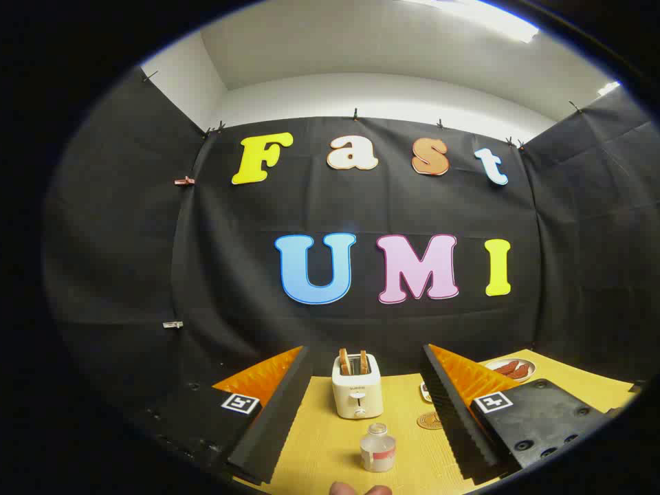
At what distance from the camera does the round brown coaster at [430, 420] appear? 33.4 cm
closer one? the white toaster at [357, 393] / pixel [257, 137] the white toaster at [357, 393]
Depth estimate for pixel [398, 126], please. 100.4 cm
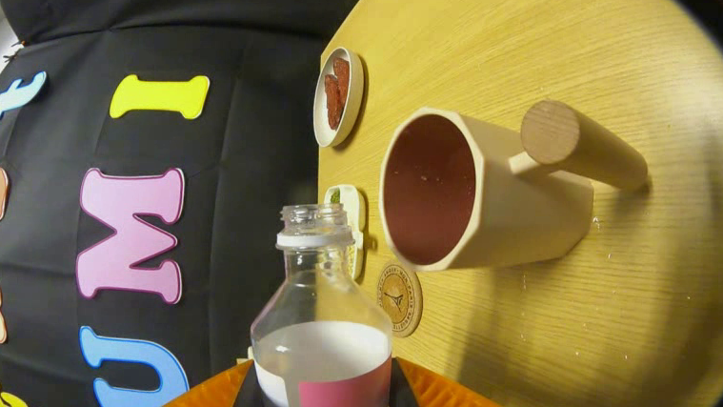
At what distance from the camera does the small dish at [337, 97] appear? 55.6 cm
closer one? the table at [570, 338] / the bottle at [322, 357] the bottle
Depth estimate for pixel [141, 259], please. 56.0 cm
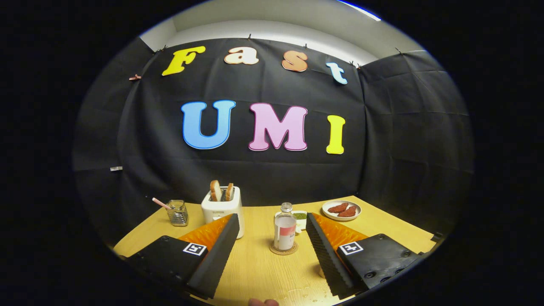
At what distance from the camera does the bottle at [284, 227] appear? 30.4 cm
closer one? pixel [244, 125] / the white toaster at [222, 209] the white toaster at [222, 209]
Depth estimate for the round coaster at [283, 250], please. 31.3 cm
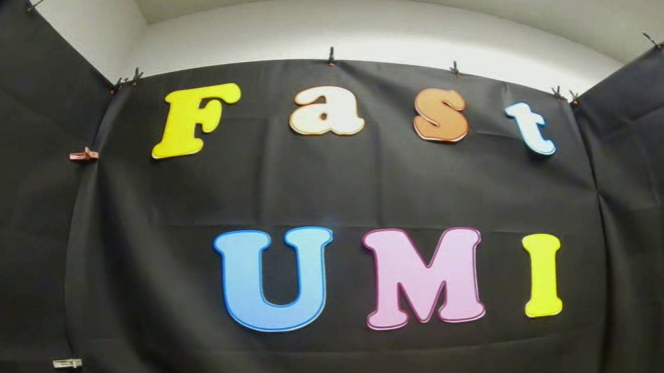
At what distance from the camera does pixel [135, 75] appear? 117.8 cm
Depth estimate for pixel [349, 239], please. 84.1 cm
